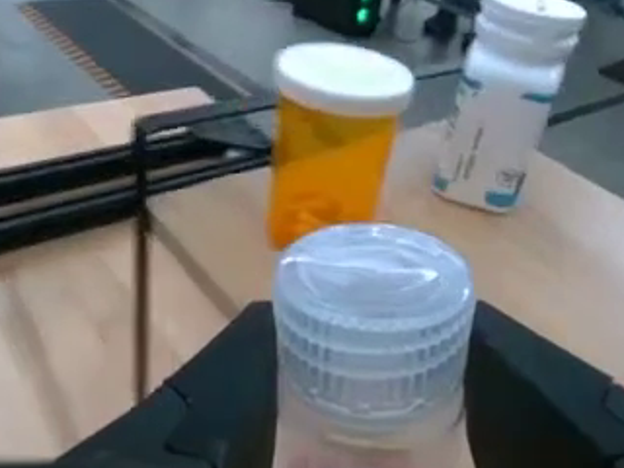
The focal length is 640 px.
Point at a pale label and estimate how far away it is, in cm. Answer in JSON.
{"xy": [502, 96], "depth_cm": 25.1}
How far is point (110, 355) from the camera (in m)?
0.363
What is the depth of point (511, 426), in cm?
8.4
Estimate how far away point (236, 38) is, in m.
3.278
